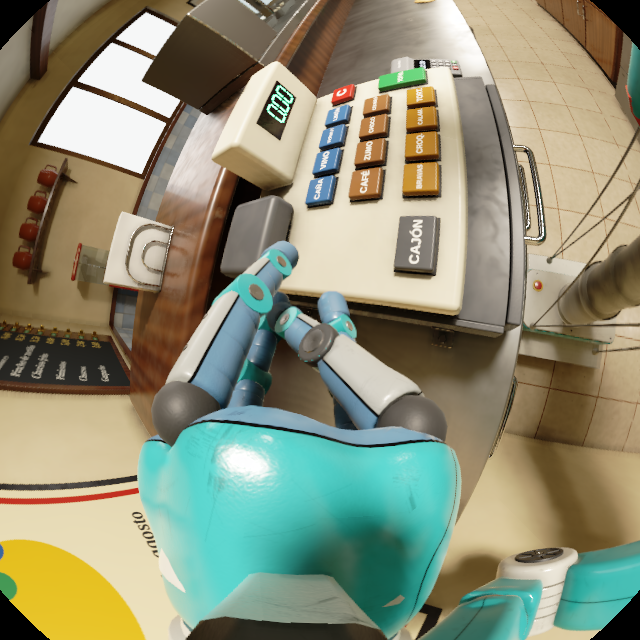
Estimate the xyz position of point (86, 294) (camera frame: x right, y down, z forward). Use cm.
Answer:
(-179.1, -19.6, 134.2)

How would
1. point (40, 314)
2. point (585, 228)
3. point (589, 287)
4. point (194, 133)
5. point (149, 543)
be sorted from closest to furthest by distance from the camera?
1. point (149, 543)
2. point (589, 287)
3. point (194, 133)
4. point (585, 228)
5. point (40, 314)

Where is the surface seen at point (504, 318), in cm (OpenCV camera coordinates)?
(18.9, -0.2, 21.1)

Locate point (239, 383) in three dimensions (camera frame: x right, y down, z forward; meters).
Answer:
(-0.034, 0.027, 0.100)

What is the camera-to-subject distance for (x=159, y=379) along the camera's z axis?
42.5cm

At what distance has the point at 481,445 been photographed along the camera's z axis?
11.24 inches

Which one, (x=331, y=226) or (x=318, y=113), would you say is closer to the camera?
(x=331, y=226)

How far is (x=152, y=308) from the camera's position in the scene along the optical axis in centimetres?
48.5

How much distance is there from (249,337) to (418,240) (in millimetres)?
217

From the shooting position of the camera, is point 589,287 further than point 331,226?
Yes

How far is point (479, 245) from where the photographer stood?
0.231 m

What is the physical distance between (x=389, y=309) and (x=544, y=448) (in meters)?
1.118

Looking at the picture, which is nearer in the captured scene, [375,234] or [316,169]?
[375,234]

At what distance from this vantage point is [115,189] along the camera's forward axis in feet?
4.424

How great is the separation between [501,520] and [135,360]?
1.000 meters

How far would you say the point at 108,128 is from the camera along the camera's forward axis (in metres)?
1.120

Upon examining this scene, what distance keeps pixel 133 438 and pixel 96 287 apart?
168.2cm

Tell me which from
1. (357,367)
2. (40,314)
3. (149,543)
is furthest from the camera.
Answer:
(40,314)

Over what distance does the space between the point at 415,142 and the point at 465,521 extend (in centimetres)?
68.6

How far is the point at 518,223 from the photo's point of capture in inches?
8.29

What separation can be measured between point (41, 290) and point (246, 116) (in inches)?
81.49

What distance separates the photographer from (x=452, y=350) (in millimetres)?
333

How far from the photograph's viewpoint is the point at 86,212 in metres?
1.204
